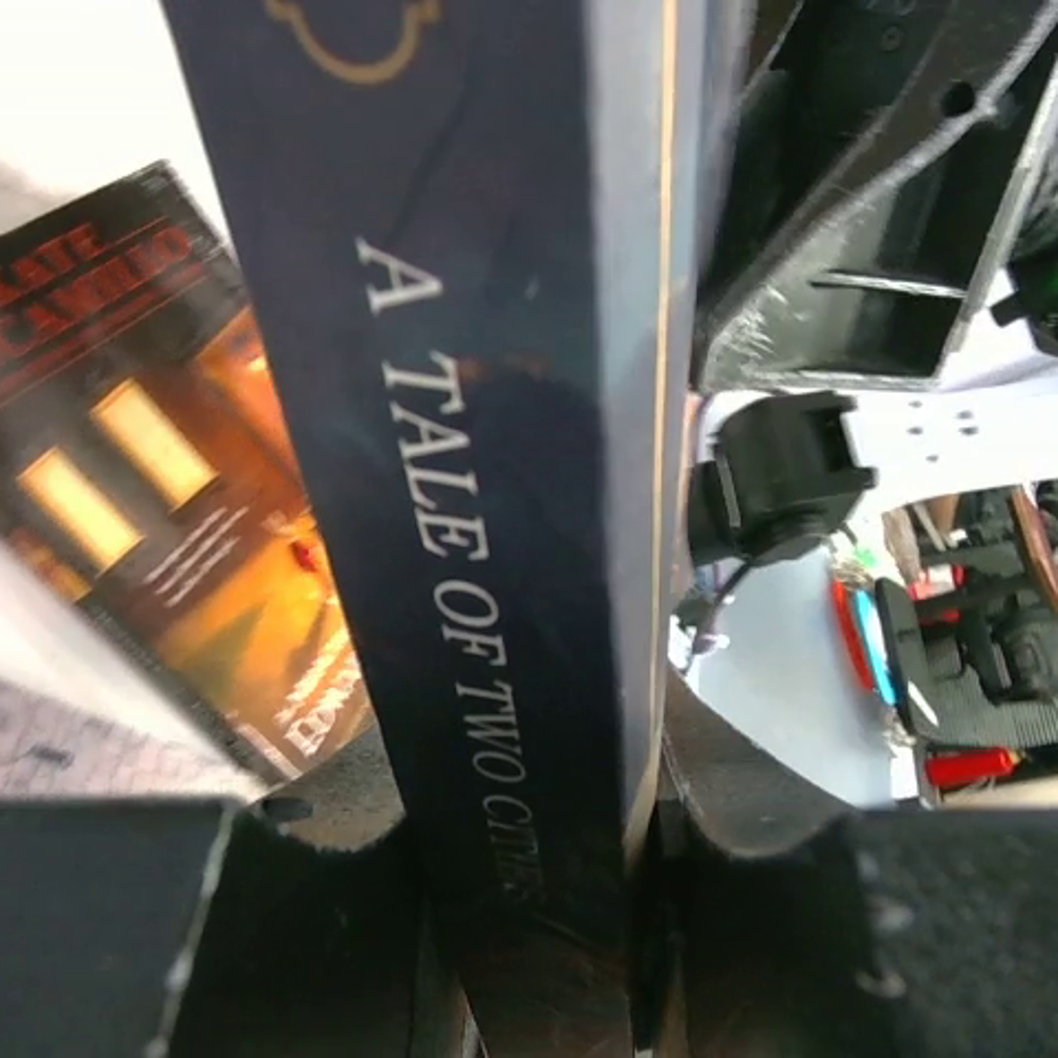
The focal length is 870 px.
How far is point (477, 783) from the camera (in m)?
0.074
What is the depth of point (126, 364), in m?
0.278
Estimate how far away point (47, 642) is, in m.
0.249
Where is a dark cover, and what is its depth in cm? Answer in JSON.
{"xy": [73, 369], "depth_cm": 26.5}
